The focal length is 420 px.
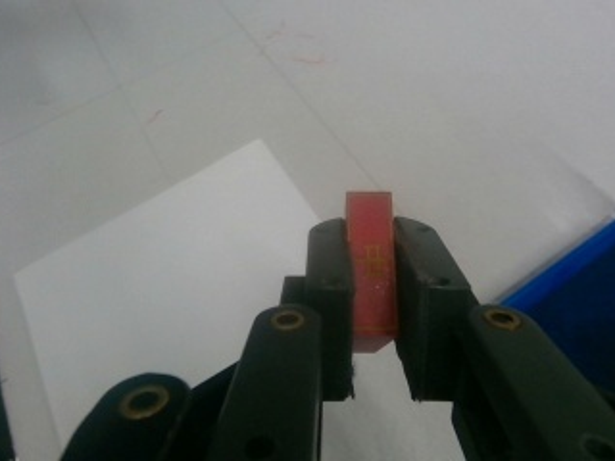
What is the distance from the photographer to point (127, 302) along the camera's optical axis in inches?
8.12

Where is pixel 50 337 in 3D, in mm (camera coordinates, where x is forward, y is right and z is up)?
(204, -121, -50)

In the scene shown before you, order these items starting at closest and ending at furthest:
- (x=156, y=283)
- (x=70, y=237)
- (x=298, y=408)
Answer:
(x=298, y=408), (x=156, y=283), (x=70, y=237)

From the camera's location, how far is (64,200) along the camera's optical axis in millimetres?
242

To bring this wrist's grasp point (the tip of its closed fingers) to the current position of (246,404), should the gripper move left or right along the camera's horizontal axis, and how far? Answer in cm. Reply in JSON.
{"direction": "left", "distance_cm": 2.3}

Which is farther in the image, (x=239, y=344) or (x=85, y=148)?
(x=85, y=148)

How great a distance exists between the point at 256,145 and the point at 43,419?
165 millimetres

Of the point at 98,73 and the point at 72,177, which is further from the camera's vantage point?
the point at 98,73

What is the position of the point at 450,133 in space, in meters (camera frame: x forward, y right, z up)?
(0.226, 0.079, 0.054)

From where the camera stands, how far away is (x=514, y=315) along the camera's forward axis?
70 mm

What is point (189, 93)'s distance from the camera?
26.8 cm

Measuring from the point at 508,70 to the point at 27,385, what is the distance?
30.0 cm

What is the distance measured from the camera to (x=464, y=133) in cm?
22.5

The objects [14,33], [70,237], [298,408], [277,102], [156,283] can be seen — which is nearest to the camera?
[298,408]

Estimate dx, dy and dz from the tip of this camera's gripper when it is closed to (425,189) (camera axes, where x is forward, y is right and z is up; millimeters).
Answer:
(100, 45, 28)

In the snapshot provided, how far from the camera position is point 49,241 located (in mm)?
231

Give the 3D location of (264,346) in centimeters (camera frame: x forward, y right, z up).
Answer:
(6.5, -0.7, -1.8)

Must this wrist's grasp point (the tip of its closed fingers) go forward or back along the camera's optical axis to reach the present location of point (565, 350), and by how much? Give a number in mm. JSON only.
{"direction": "forward", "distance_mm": 41}

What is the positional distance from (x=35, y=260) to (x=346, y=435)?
0.182 m

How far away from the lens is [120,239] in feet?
0.734

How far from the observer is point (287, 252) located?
0.206 m

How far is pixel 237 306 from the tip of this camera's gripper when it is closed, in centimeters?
10.2

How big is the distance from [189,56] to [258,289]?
0.582 ft

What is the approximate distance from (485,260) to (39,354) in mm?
212

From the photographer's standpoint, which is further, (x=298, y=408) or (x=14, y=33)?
(x=14, y=33)

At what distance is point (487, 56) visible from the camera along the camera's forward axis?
0.249 meters

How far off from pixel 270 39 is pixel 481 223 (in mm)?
186
